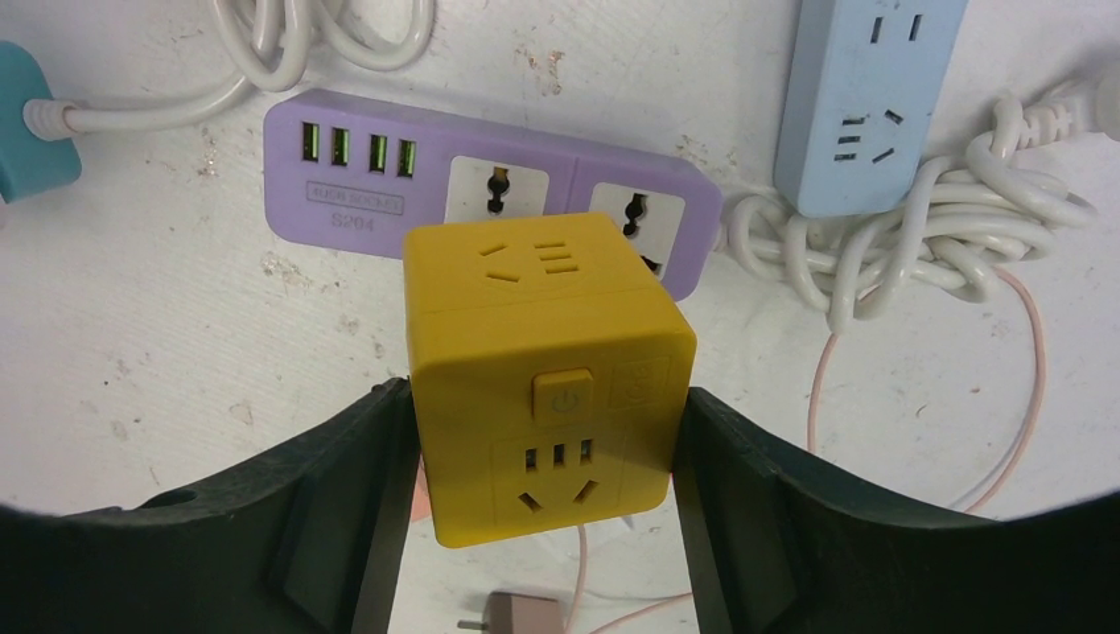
the yellow cube socket located at <554, 340>_width: 0.06m
the yellow cube socket located at <554, 340> distance from lens: 0.11m
camera-to-purple power strip distance: 0.20m
